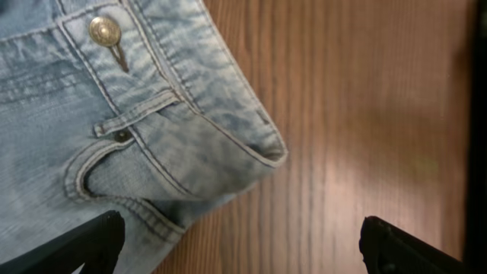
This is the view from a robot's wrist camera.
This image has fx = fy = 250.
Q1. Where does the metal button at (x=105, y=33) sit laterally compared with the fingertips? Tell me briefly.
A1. Looks like 0.088m left.

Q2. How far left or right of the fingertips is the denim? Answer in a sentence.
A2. It comes to 0.027m left.

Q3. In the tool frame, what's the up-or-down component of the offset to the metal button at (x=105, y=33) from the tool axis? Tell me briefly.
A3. Estimate: 0.063m up.

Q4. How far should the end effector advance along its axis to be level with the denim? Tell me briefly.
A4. About 0.073m along the axis.

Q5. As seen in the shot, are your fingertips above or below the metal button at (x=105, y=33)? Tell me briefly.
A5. In the shot, the fingertips are below the metal button at (x=105, y=33).

